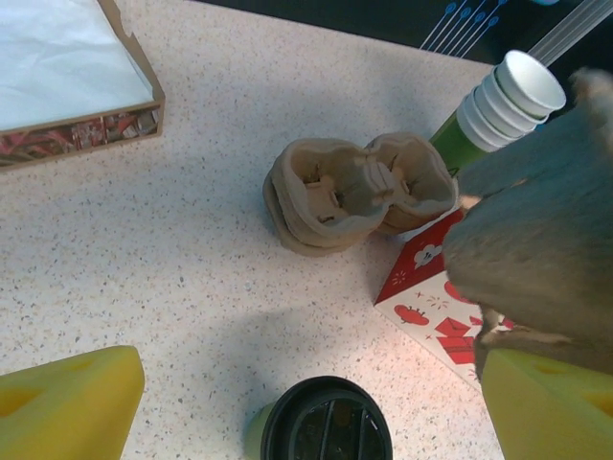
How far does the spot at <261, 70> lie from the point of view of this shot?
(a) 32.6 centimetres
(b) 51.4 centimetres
(b)
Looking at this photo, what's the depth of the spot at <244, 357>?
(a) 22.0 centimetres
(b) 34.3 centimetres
(b)
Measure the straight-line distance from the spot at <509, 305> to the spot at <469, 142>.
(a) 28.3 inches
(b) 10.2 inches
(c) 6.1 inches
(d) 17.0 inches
(d)
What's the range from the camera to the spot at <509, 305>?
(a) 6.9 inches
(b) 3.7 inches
(b)
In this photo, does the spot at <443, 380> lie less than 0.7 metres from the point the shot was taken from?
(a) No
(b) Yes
(b)
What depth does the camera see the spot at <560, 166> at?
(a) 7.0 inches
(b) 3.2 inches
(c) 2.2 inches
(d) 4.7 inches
(b)
